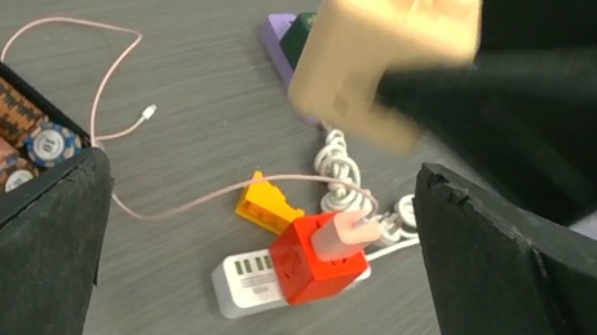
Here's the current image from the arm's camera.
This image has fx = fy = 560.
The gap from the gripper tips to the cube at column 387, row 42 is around 0.072m.
